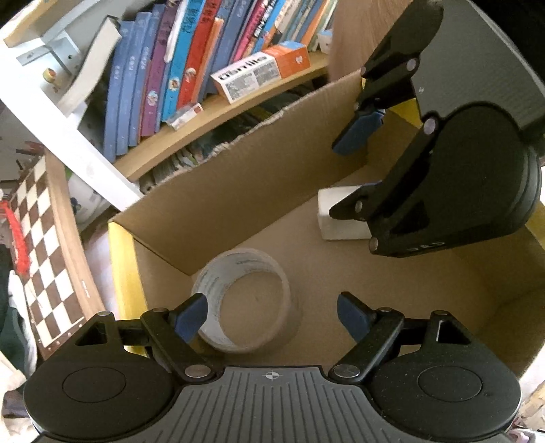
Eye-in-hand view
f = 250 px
Which has more distance from the camera: the spot at pixel [335, 133] or the spot at pixel [389, 328]?
=> the spot at pixel [335, 133]
What's the depth to the spot at pixel [201, 303]?
=> 12.3 cm
How far is the spot at pixel [335, 133] from the spot at pixel [238, 228]?
=> 12.4 cm
Check if the spot at pixel [238, 228] is closer to camera than the spot at pixel [419, 204]. True or false?
=> false
What depth would a depth sensor at the camera report for the spot at pixel [356, 139]?
=> 15.8 cm
In this picture, how far from the camera is the spot at pixel [316, 303]?
=> 21.1 cm
